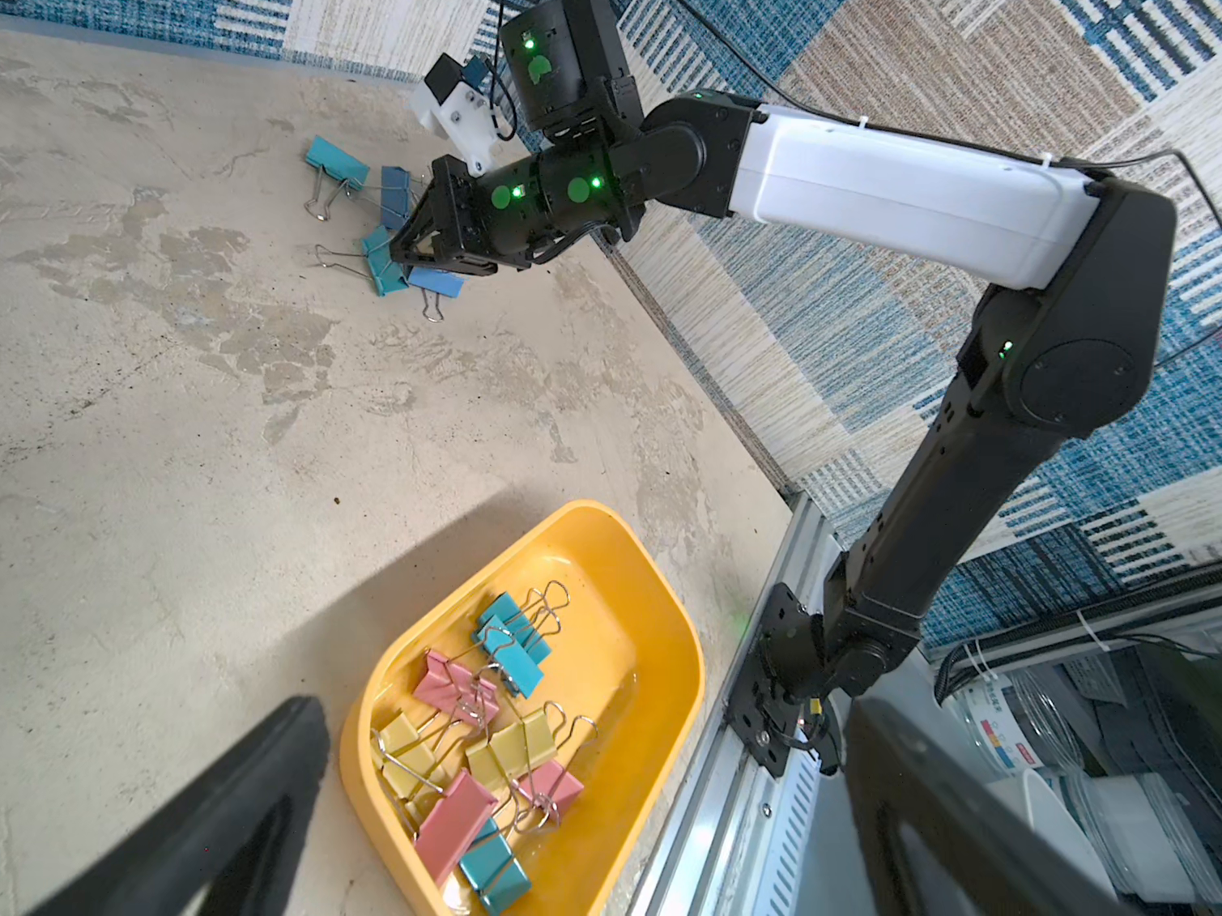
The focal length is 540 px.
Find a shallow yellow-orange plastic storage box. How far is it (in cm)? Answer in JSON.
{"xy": [624, 664], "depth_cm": 43.7}
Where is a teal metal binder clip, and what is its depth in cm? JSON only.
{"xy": [333, 164], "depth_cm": 49.0}
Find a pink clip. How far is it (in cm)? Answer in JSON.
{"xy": [457, 820], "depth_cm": 28.3}
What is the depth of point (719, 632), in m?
0.530
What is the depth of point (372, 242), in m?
0.482
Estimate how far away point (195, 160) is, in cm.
41.9
